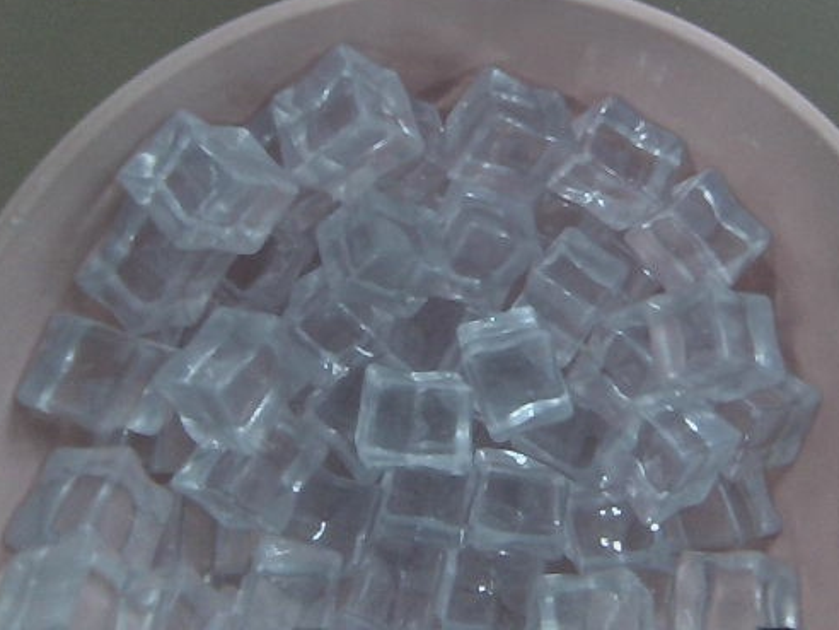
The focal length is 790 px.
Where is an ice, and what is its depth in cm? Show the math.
Position in the image: (207, 185)
Edges: (156, 133), (264, 241)
Span in pixels = sqrt((264 - 156)^2 + (241 - 133)^2) = 153 px
Physical span ≈ 3.2 cm
Depth = focal length * physical span / span in pixels = 790 * 3.2 / 153 = 16.5 cm
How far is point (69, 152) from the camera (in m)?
0.152
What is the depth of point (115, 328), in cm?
17.8
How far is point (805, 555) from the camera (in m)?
0.218
